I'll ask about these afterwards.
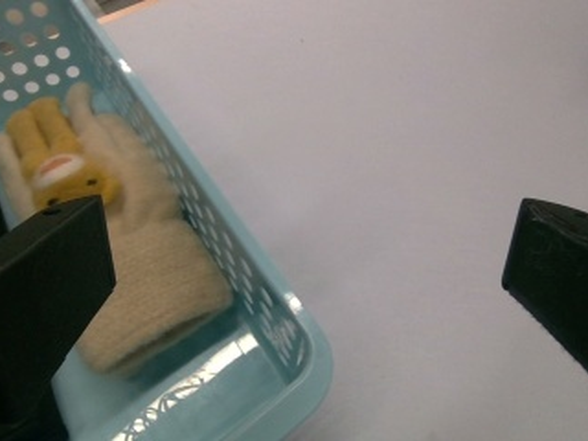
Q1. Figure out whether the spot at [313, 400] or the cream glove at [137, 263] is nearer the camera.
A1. The spot at [313, 400].

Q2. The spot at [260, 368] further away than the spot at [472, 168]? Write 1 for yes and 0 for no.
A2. 0

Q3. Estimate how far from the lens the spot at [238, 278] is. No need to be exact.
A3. Approximately 7 in.

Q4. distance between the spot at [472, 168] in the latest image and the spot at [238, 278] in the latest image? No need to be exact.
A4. Approximately 7 in.

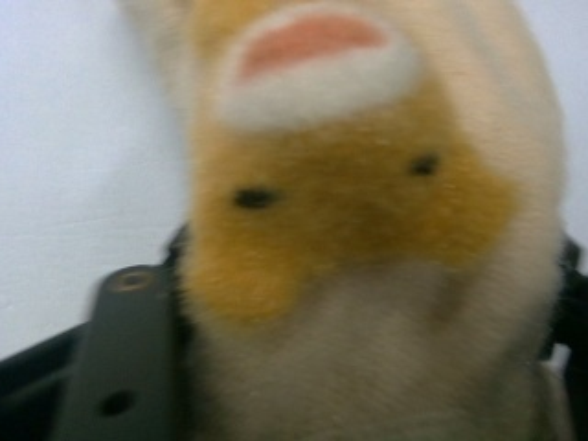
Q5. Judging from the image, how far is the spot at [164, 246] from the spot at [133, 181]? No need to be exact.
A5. Approximately 1 in.

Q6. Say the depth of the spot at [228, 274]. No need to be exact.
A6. Approximately 3 in.

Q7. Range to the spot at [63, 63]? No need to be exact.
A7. Approximately 5 in.

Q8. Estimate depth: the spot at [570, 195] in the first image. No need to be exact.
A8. Approximately 11 in.

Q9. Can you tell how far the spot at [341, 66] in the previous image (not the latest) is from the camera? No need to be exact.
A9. Approximately 13 in.

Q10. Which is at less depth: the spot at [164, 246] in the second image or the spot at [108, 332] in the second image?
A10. The spot at [108, 332] in the second image.

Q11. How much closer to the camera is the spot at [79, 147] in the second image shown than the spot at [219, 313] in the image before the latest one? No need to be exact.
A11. 4 in.

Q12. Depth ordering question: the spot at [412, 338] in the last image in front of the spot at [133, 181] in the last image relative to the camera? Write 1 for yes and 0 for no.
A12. 1

